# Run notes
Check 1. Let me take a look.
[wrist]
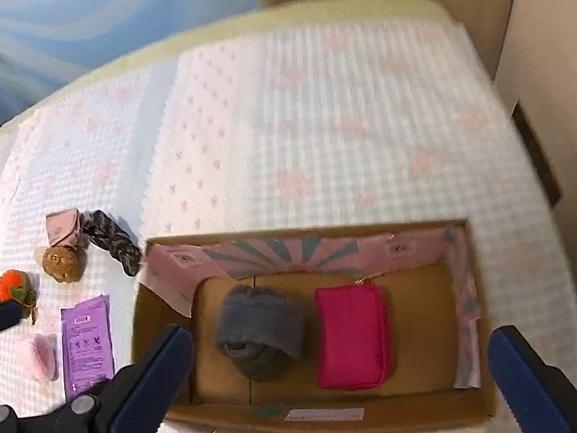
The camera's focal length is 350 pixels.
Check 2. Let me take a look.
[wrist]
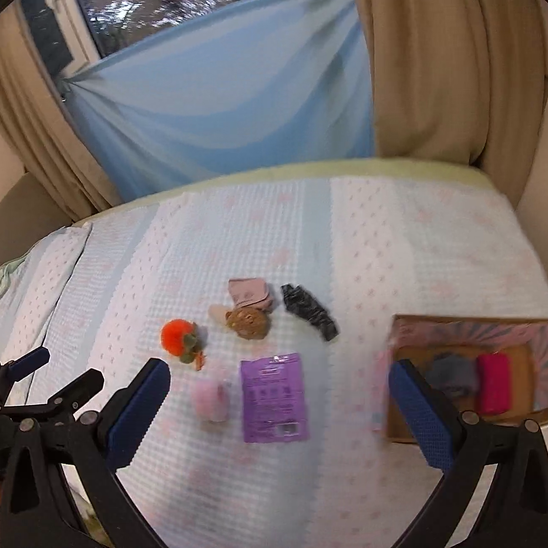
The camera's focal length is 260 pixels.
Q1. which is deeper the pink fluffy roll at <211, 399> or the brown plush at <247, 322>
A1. Farther: the brown plush

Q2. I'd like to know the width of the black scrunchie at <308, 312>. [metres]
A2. I'd put it at 0.044 meters.

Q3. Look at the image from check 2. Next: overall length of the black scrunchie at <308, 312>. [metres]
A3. I'd guess 0.140 meters.

